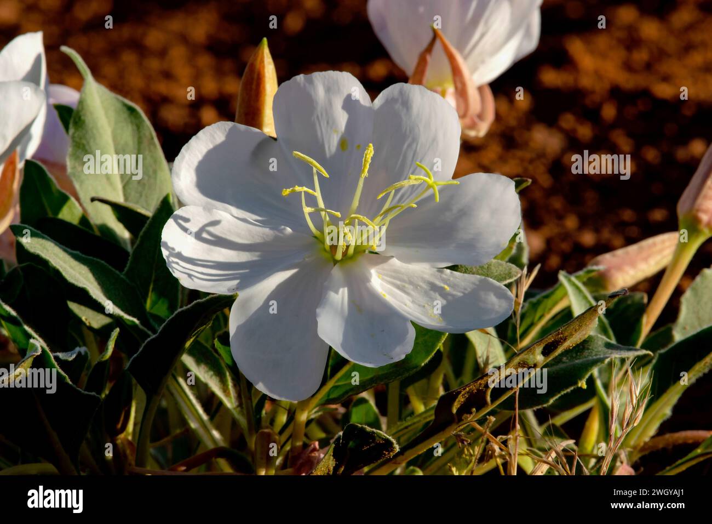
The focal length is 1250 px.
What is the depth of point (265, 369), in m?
0.25
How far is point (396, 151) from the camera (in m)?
0.27
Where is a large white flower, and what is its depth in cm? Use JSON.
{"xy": [310, 208], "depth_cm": 26.6}
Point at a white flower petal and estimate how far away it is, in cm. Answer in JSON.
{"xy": [440, 295], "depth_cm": 26.0}
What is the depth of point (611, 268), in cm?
34.2
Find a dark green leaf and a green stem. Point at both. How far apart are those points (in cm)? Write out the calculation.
Dark green leaf: pixel (523, 359), depth ≈ 26.1 cm
Green stem: pixel (672, 278), depth ≈ 33.6 cm
Offset across the image ≈ 5.2 cm
Depth offset = 33.6 - 26.1 = 7.5 cm
Total distance = √(offset across the image² + depth offset²) = √(5.2² + 7.5²) = 9.1 cm
